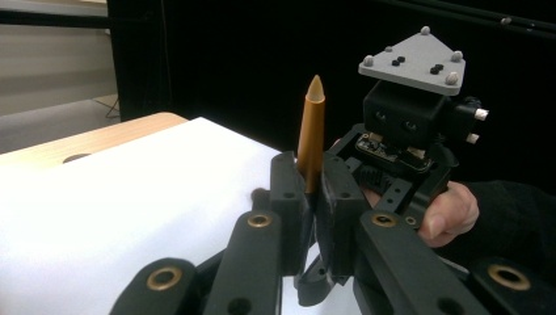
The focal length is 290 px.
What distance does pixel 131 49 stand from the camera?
123.1 centimetres

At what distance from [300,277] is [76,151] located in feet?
1.559

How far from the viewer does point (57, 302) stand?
0.778 ft

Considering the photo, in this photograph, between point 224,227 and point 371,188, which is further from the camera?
point 224,227

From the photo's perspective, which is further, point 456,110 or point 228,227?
point 228,227

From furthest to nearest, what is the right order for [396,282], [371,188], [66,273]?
1. [66,273]
2. [371,188]
3. [396,282]

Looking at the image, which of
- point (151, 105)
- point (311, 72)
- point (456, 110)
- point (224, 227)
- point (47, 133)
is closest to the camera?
point (456, 110)

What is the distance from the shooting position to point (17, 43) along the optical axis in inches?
47.30

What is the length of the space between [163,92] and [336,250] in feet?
5.073

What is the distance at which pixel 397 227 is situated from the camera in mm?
66

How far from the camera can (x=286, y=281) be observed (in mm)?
305

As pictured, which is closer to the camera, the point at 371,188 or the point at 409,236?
the point at 409,236

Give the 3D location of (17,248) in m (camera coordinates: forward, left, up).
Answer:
(0.271, 0.250, -0.087)

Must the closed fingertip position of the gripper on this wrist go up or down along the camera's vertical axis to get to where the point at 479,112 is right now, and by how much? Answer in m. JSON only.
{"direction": "up", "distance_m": 0.032}

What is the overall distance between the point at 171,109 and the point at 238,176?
1.190 meters

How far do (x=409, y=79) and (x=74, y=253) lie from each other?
33.0 cm

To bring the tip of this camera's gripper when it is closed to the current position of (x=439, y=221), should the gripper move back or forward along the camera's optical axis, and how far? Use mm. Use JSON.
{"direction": "forward", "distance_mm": 42}

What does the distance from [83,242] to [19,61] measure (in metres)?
1.407

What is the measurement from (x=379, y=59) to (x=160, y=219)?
298 mm

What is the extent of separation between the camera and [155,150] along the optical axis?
0.474 meters

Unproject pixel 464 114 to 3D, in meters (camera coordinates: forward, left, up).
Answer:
(0.160, -0.105, 0.024)

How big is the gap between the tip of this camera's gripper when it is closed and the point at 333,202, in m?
0.038

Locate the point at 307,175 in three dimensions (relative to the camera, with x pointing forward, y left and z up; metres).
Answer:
(0.093, -0.009, -0.006)

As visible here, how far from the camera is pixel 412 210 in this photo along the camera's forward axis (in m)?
0.155

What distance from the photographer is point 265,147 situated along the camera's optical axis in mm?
567

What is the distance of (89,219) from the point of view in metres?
0.320

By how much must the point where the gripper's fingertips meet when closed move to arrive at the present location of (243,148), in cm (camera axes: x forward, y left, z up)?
(42.7, 7.6, 2.4)
